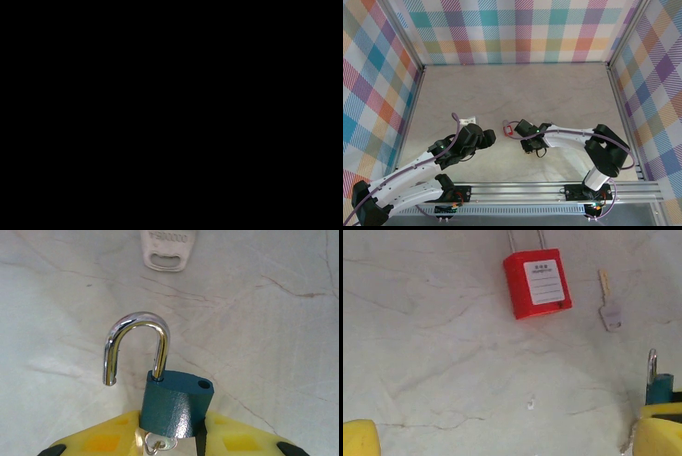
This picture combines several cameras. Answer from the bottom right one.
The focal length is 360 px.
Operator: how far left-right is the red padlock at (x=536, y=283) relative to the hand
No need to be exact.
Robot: Right: 2 cm.
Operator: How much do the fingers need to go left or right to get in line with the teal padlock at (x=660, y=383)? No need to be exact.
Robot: Right: 12 cm.
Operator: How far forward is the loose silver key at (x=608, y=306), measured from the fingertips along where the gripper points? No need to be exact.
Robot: 20 cm.
